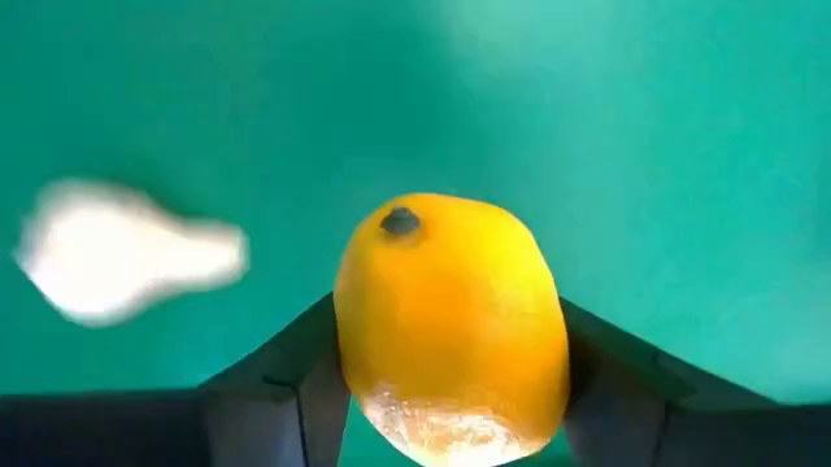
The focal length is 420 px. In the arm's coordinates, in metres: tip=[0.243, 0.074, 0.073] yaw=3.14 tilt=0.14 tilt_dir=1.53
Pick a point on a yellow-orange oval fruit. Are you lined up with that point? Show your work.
Yellow-orange oval fruit: at (448, 326)
Spot straight below the gripper: (456, 307)
Gap right in the image ~ -0.005 m
Gap up in the image ~ 0.022 m, ignoring height (the point only appears below the landing spot because of the viewpoint)
Image right, in the arm's axes = (cos(yaw), sin(yaw)) = (cos(3.14), sin(3.14)) = (-1.000, 0.002)
Image up, in the arm's axes = (-sin(yaw), cos(yaw)) = (-0.002, -1.000)
Move = gap right * image right + gap up * image up = -0.005 * (-1.000, 0.002) + 0.022 * (-0.002, -1.000) = (0.005, -0.022) m
New position = tip + move = (0.243, 0.074) + (0.005, -0.022) = (0.248, 0.052) m
Distance to move = sqrt(0.005**2 + (-0.022)**2) = 0.023 m
Lined up (within 0.02 m)? 0.023 >= 0.02, so no
